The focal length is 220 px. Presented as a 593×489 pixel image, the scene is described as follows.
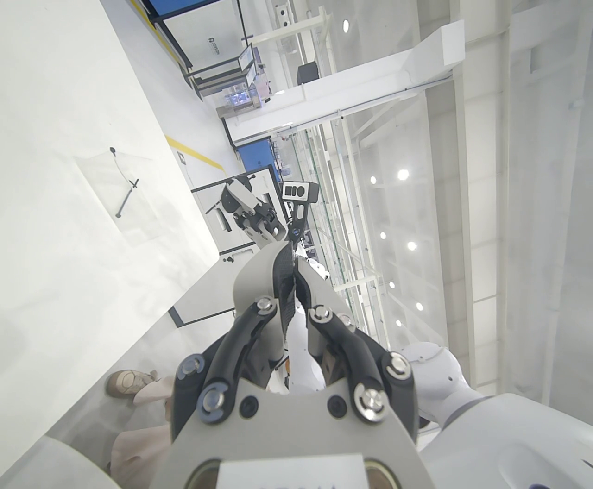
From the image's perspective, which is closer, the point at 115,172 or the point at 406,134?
the point at 115,172

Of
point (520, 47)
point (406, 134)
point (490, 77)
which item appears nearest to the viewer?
point (520, 47)

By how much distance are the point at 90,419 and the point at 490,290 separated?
4.402 m

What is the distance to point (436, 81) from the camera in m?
2.725

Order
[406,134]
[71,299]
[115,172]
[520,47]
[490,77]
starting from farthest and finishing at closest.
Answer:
[406,134]
[490,77]
[520,47]
[115,172]
[71,299]

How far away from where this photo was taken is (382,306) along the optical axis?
532.1cm

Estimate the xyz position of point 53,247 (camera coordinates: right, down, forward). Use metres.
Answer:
(-0.225, -0.011, 0.191)

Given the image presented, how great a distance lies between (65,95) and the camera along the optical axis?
251 mm

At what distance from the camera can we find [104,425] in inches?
27.27

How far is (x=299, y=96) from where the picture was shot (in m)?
3.292

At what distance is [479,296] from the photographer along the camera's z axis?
3.172 metres

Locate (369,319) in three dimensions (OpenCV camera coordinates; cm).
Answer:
(203.8, 165.7, 566.8)

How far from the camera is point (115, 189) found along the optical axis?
28.8 cm

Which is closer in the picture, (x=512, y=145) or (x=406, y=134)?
(x=512, y=145)

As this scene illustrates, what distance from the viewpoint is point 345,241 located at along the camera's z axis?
212.15 inches

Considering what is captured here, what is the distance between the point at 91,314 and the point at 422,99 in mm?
4211

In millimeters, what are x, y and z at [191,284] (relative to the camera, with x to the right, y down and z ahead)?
(-199, 49, 400)

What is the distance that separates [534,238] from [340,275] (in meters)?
3.754

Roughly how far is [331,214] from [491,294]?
11.162 feet

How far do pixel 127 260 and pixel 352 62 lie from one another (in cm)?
503.6

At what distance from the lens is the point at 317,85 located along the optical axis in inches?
122.84

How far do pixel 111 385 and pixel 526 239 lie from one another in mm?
4072

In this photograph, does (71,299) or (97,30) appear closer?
(71,299)
